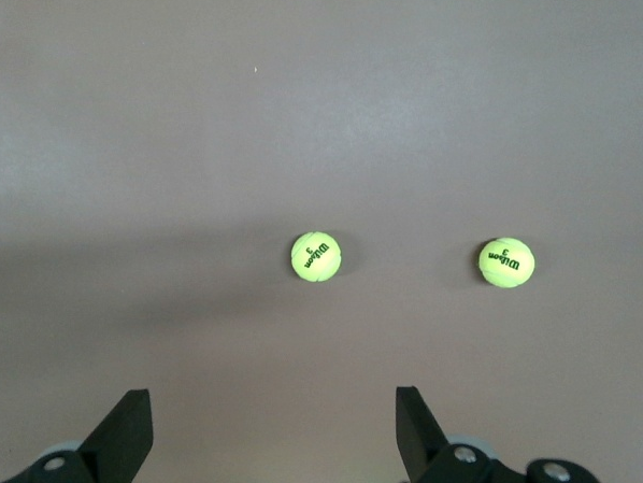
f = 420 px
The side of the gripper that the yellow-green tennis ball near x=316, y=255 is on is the right.
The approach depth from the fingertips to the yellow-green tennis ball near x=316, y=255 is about 38.4 cm.
